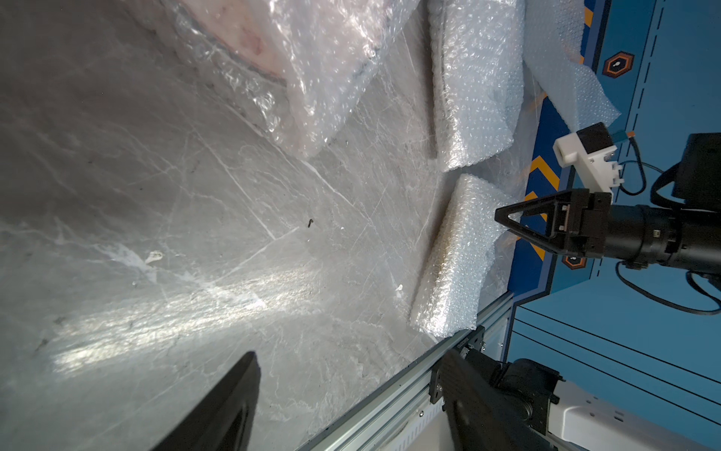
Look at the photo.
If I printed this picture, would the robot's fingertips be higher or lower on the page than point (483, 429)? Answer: higher
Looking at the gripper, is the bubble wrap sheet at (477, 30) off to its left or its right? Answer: right
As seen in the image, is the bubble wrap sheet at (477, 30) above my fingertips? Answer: yes
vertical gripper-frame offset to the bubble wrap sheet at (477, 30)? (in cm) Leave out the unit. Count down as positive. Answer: -13.0
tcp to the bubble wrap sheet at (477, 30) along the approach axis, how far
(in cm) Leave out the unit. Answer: 22.0
